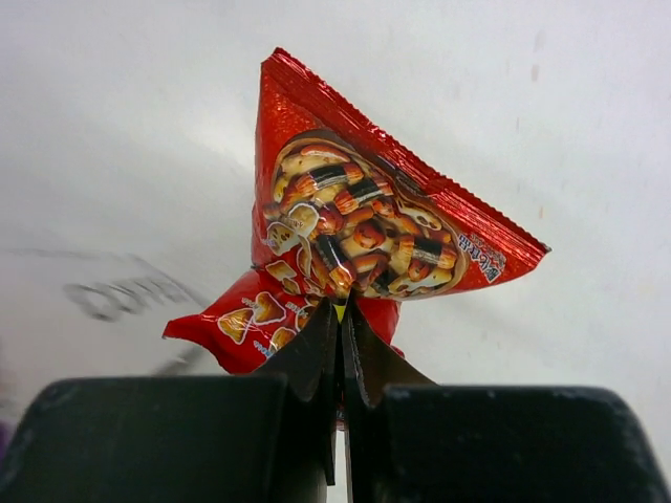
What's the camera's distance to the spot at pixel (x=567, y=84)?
35.9 centimeters.
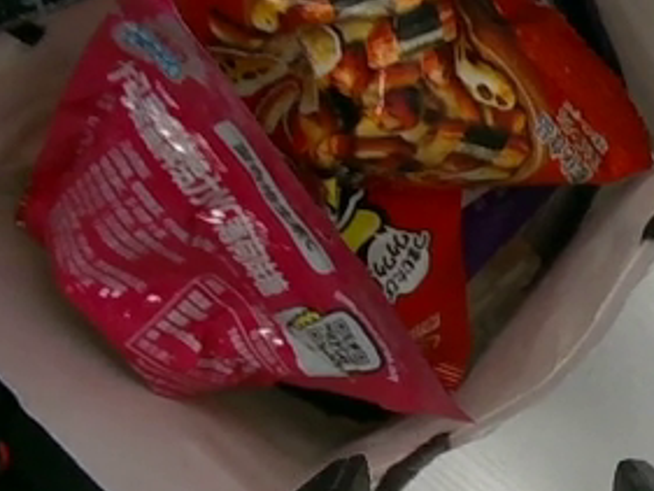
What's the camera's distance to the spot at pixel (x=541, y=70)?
18.6 centimeters.
